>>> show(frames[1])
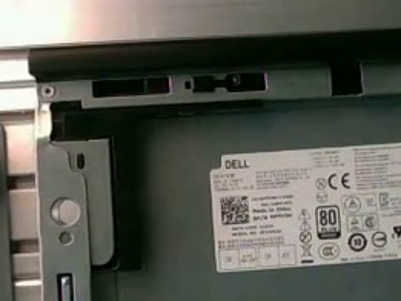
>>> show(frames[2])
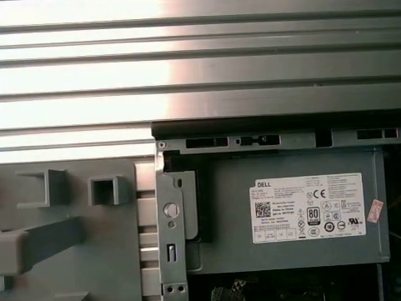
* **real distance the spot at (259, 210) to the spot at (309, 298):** 19.1 centimeters.
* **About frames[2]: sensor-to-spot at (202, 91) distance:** 38.7 centimeters.
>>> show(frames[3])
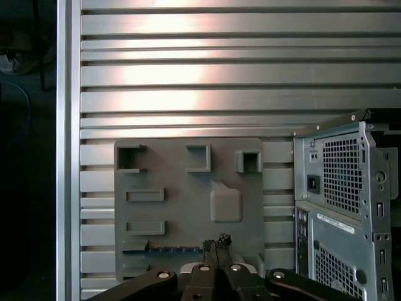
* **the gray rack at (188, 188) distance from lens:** 36.3 centimeters.
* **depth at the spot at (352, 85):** 37.7 centimeters.
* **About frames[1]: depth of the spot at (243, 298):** 22.4 centimeters.
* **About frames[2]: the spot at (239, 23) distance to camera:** 39.4 centimeters.
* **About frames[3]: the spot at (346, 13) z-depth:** 37.7 centimeters.
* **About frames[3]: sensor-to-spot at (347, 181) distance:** 25.5 centimeters.
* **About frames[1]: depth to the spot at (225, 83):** 21.4 centimeters.
